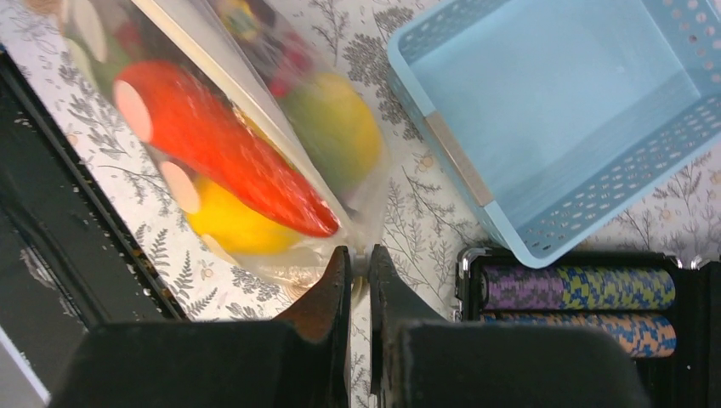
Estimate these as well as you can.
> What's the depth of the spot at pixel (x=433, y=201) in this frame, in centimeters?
35.7 centimeters
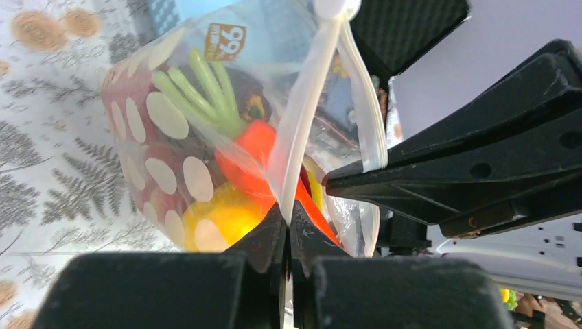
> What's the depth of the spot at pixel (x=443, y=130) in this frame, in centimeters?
15.2 centimeters
